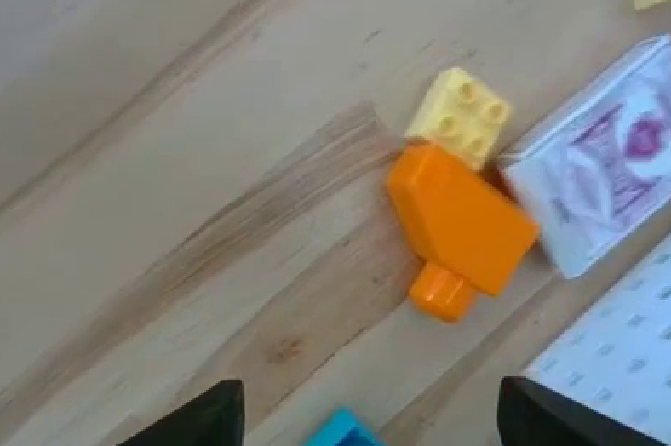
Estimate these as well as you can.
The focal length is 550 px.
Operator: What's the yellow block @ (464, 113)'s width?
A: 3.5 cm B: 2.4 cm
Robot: A
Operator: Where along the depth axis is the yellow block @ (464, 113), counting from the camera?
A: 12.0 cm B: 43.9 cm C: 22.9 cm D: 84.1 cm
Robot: C
